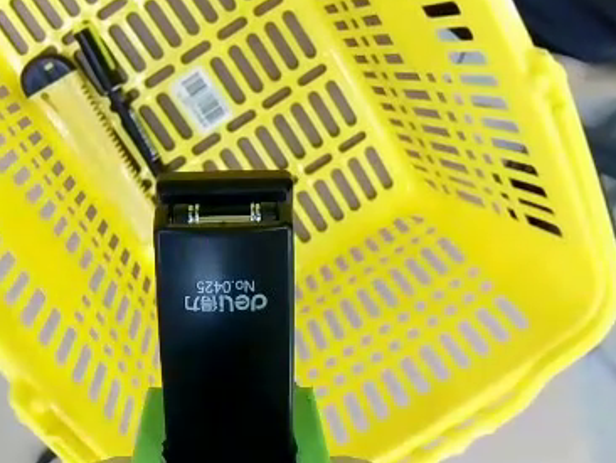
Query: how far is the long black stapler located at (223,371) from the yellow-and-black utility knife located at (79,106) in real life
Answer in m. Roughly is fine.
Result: Around 0.29 metres.
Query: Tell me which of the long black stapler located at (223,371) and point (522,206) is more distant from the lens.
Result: My answer is point (522,206).
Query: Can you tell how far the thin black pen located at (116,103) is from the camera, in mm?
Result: Estimated at 360 millimetres.
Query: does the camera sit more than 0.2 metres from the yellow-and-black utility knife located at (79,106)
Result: Yes.
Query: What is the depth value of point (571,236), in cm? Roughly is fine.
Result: Roughly 27 centimetres.
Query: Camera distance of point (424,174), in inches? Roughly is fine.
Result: About 16 inches.
